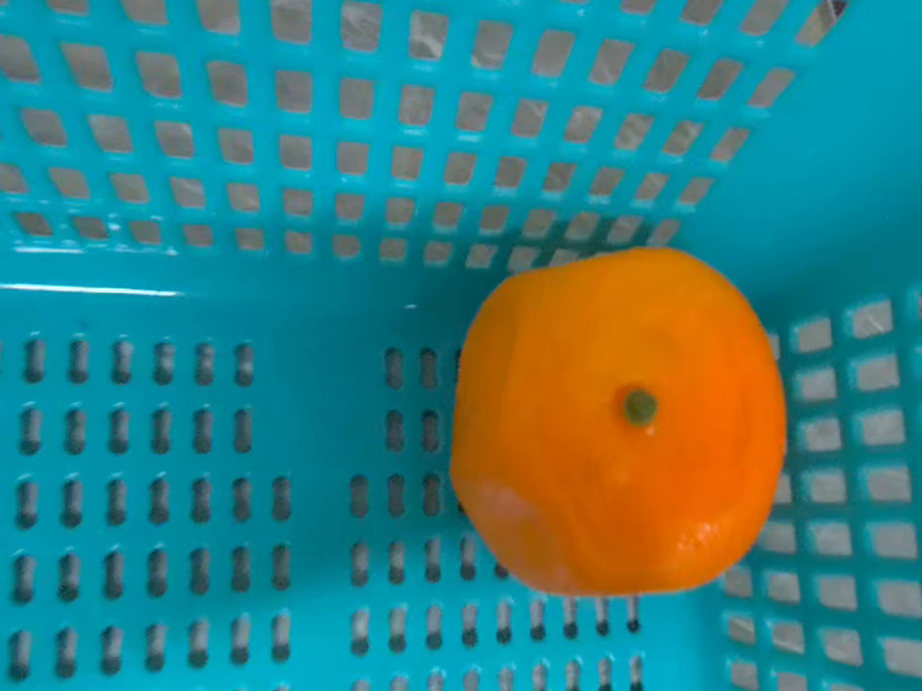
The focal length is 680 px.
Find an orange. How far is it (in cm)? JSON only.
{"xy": [621, 393], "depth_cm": 13.1}
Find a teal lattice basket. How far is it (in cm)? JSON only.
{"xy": [46, 159], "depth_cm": 12.5}
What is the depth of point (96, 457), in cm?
15.3
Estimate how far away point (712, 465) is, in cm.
13.4
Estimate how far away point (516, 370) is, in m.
0.134
